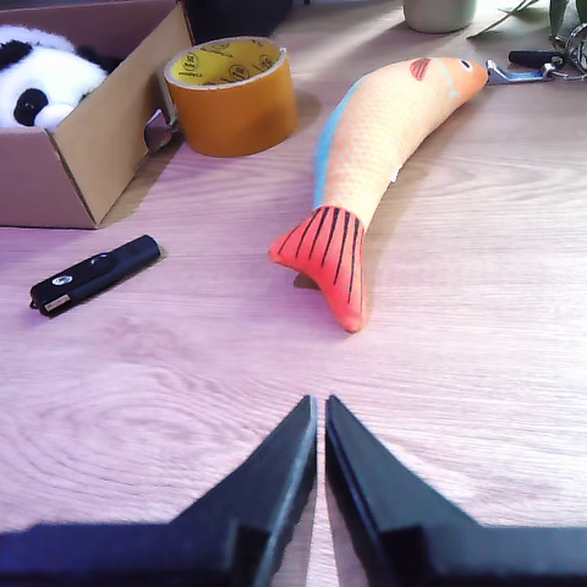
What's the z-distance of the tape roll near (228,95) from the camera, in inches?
Around 14.2 in
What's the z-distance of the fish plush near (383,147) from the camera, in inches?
Around 12.0 in
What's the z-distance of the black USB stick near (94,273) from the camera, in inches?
Around 11.9 in
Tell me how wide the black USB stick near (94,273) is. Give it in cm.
Around 2.2 cm
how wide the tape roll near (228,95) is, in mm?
Around 81 mm
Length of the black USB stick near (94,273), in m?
Around 0.074 m
